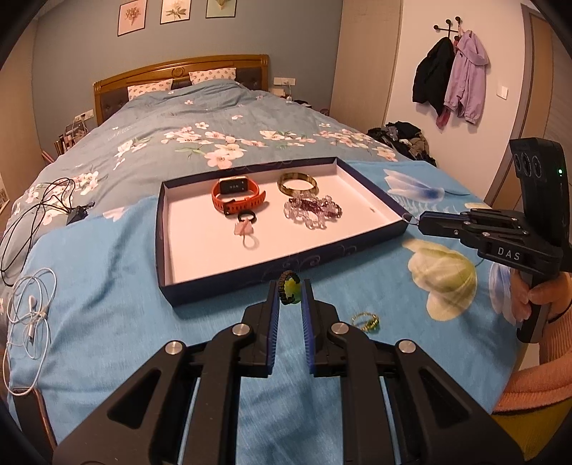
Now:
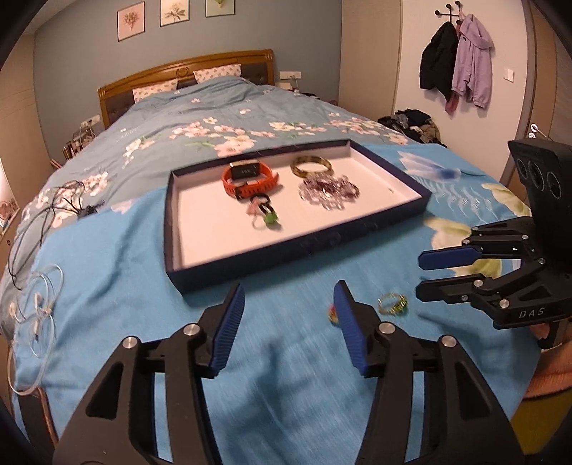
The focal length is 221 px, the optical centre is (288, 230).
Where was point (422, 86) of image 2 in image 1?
[414, 99]
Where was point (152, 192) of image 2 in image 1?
[143, 201]
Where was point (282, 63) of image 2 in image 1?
[277, 69]
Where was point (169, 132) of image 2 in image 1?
[161, 135]
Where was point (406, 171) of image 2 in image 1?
[389, 190]
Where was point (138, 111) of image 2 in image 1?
[131, 109]
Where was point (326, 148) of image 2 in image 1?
[312, 166]
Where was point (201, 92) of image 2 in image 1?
[195, 94]
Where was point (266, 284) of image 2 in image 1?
[249, 299]
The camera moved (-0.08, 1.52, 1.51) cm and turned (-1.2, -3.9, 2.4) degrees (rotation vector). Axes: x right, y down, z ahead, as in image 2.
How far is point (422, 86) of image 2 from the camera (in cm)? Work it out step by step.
Match in image 1: (414, 99)
Lens distortion: too large to triangulate
Depth by eye: about 122.4 cm
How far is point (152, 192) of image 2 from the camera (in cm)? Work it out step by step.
Match in image 1: (143, 201)
Lens distortion: too large to triangulate
Depth by eye: about 27.6 cm
